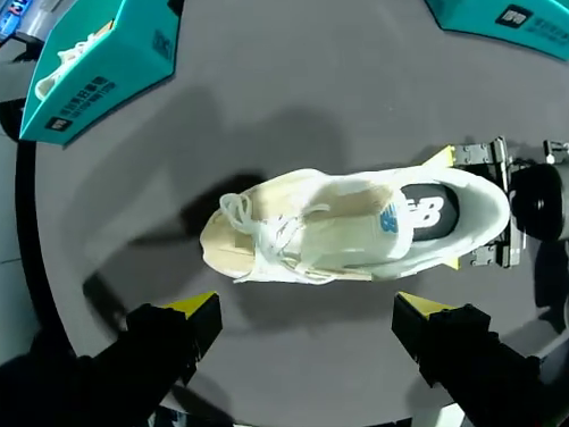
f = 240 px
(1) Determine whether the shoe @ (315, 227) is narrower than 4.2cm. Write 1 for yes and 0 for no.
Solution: 0
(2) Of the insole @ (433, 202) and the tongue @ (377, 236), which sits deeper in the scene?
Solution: Probably the insole.
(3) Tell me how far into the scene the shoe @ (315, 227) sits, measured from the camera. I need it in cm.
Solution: It's about 19cm away.
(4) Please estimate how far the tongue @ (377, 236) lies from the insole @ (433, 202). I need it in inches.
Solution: The distance is about 3in.
